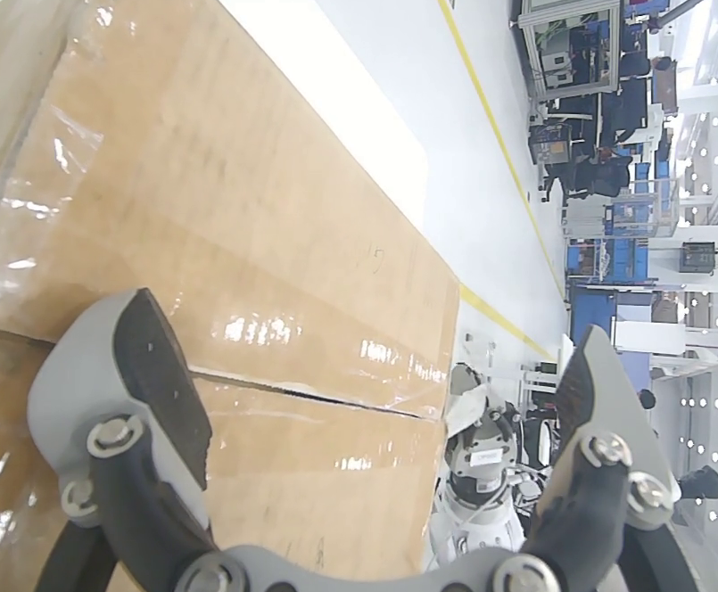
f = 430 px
- depth of the spot at pixel [504, 250]
A) 13 ft B) 21 ft
- A
- depth of the spot at pixel [557, 37]
A) 13 ft B) 26 ft
- A
- depth of the spot at pixel [482, 353]
A) 7 ft B) 11 ft C) 5 ft
- B
- depth of the spot at pixel [413, 119]
A) 11 ft B) 4 ft C) 7 ft
- C
- depth of the spot at pixel [538, 95]
A) 25 ft B) 15 ft
- B
- Farther one, the spot at pixel [139, 113] or the spot at pixel [32, 137]?
A) the spot at pixel [139, 113] B) the spot at pixel [32, 137]
- A
- Estimate the true distance between the spot at pixel [482, 353] and the spot at pixel [413, 119].
A) 1 ft B) 2 ft C) 6 ft D) 4 ft
- C
